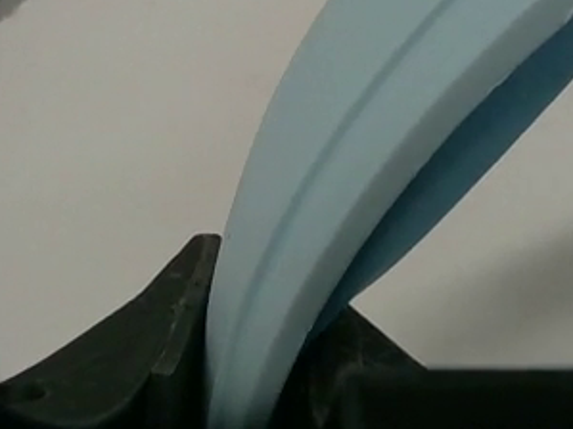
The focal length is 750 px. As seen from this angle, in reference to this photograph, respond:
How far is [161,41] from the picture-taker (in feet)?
1.635

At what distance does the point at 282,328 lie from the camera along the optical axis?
0.084 metres

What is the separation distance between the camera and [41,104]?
557 millimetres

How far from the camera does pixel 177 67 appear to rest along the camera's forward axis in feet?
1.599

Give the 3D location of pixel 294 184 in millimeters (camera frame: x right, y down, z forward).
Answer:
(1, -3, 85)

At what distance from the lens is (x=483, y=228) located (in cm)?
36.5

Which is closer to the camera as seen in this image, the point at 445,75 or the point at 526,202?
the point at 445,75

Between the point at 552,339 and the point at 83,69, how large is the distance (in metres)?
0.369

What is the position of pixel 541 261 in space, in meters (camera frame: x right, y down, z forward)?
(0.118, 0.021, 0.349)

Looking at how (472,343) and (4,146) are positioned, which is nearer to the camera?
(472,343)

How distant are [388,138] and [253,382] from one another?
1.25 inches

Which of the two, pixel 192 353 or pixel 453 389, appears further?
pixel 192 353

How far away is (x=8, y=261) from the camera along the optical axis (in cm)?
55.3

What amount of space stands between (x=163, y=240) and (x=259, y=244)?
0.392m

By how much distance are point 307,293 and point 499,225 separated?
0.296 m

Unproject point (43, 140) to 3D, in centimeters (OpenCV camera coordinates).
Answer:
(-18.0, -5.5, 55.0)

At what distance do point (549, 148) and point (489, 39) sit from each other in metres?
0.298

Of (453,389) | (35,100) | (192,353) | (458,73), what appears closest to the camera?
(453,389)

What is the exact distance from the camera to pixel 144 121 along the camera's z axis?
1.632 feet

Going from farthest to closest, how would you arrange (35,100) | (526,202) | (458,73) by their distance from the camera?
(35,100) > (526,202) > (458,73)

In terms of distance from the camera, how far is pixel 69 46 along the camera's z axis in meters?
0.548

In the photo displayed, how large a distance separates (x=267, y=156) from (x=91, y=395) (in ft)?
0.126

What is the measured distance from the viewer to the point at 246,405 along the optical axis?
0.287 feet
